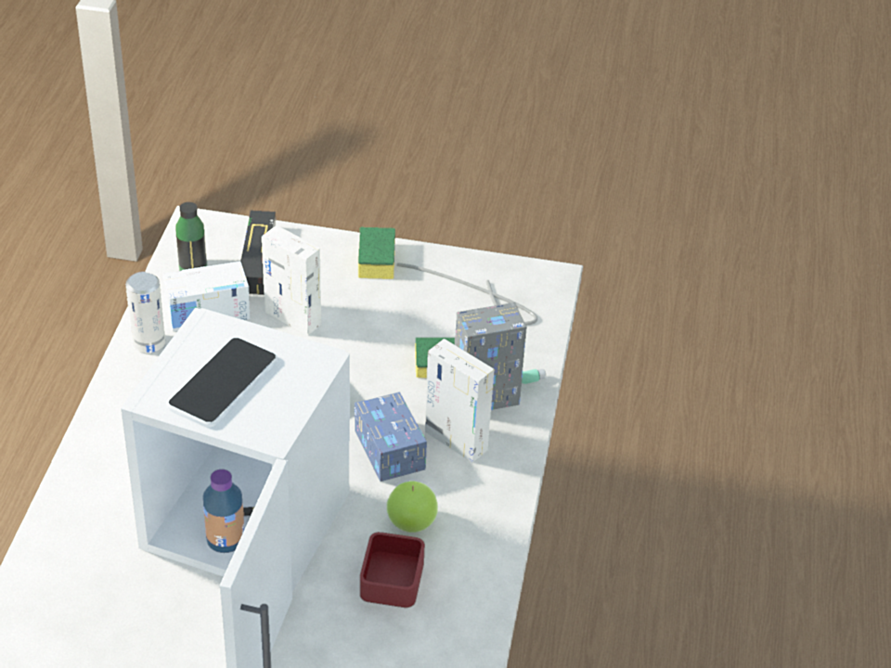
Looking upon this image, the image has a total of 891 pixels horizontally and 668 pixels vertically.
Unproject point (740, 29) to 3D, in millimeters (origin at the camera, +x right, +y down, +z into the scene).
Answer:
(844, -873, 4852)

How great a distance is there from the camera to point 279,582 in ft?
7.474

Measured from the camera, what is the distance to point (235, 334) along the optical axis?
2357 mm

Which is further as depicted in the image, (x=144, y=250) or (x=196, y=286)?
(x=144, y=250)

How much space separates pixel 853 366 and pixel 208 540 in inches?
74.93

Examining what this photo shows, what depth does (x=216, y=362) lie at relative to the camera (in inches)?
90.65

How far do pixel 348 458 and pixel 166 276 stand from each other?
1.667 feet

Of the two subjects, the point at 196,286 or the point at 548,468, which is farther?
the point at 548,468

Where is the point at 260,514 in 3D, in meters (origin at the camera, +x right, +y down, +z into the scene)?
(-0.231, 0.225, 2.115)

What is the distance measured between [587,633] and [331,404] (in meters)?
1.118

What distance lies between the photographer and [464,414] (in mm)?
2533

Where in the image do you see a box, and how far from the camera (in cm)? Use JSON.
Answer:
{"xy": [291, 280], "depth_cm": 272.3}

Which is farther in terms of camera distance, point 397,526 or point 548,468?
point 548,468

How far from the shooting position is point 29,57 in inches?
181.33

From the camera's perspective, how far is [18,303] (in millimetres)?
3870

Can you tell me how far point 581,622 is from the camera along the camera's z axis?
3259 mm

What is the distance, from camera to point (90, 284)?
12.891 ft

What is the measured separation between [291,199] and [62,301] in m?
0.641
